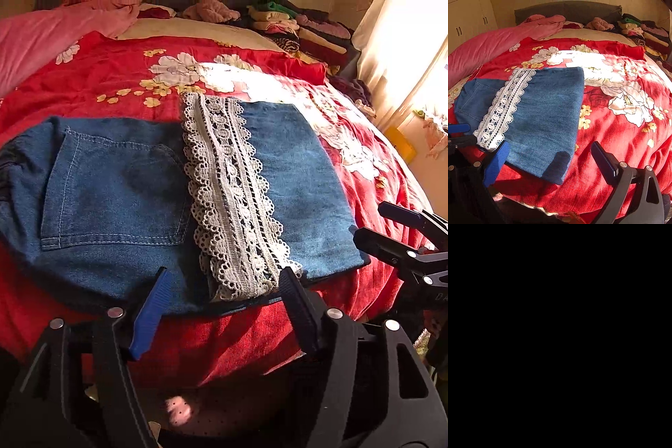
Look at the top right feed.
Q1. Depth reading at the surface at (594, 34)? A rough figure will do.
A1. Its depth is about 0.84 metres.

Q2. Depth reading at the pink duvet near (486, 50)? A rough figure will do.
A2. Its depth is about 0.42 metres.

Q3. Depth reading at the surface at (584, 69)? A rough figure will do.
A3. Its depth is about 0.28 metres.

